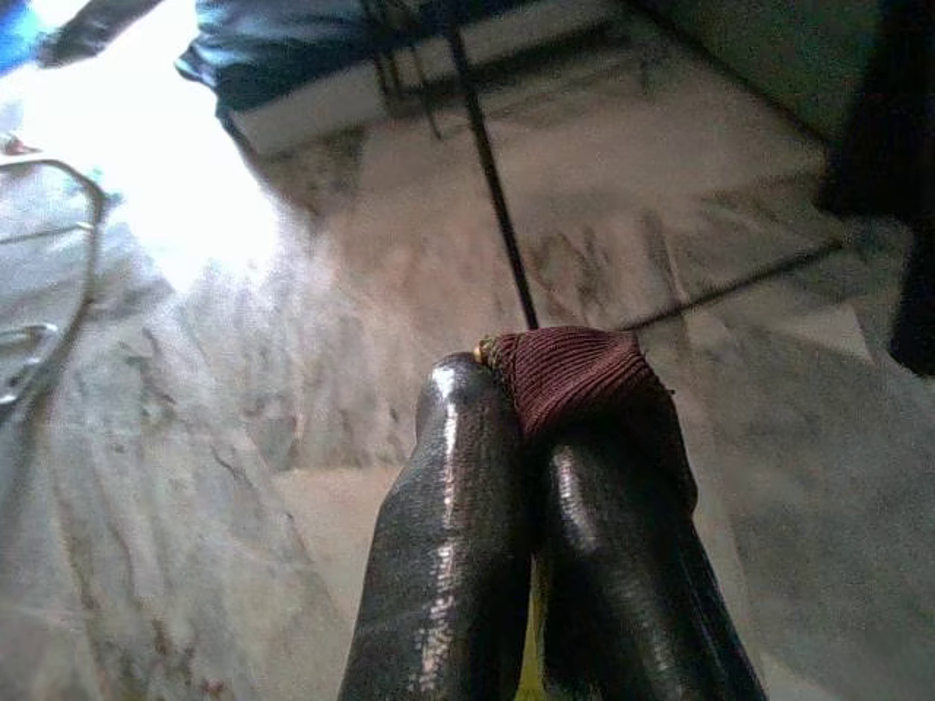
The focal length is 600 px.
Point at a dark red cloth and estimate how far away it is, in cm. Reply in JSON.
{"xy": [566, 376], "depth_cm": 7.0}
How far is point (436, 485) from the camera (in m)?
0.063
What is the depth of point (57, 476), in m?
0.872
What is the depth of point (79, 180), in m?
1.117
